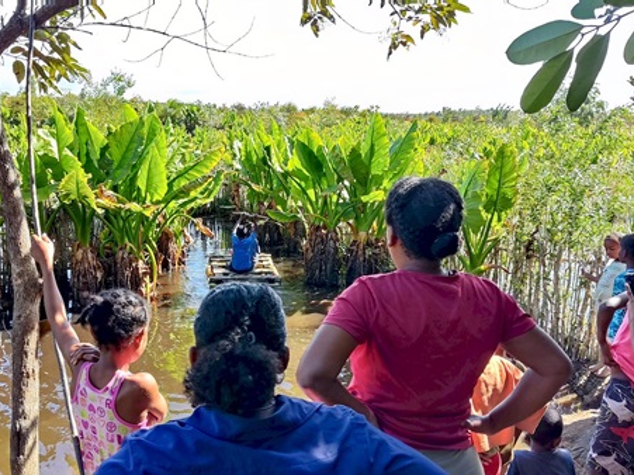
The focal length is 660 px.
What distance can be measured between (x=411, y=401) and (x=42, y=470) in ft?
13.2

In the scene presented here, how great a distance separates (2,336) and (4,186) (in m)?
6.45

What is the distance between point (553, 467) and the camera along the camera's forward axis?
2.79 metres

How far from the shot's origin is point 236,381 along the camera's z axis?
1.16 m

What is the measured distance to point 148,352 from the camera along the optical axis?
24.8ft

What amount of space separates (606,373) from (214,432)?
420cm

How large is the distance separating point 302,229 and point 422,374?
1163 centimetres

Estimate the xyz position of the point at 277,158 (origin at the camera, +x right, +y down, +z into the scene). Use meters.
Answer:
(-0.67, -1.35, 11.27)

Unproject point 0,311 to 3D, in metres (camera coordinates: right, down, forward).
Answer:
(-4.01, 0.94, 8.22)

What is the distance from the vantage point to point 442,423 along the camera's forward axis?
1845 mm

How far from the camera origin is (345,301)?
70.0 inches

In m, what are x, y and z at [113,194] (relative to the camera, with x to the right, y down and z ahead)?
(-2.36, -0.50, 7.57)

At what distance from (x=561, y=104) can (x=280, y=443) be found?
6050 millimetres

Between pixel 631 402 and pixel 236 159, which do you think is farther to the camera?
pixel 236 159

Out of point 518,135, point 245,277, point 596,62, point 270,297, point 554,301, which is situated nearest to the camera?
point 596,62

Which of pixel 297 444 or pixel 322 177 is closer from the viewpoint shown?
pixel 297 444

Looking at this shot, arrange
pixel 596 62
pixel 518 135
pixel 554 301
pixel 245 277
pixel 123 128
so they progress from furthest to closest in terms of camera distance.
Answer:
pixel 518 135 > pixel 245 277 > pixel 123 128 > pixel 554 301 > pixel 596 62

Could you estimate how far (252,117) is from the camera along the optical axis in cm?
2708

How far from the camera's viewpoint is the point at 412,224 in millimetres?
1832

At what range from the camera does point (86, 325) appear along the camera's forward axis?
7.25 feet

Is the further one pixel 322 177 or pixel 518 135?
pixel 518 135

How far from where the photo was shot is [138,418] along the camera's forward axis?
204 cm

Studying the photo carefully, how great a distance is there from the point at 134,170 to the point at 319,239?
3482 mm
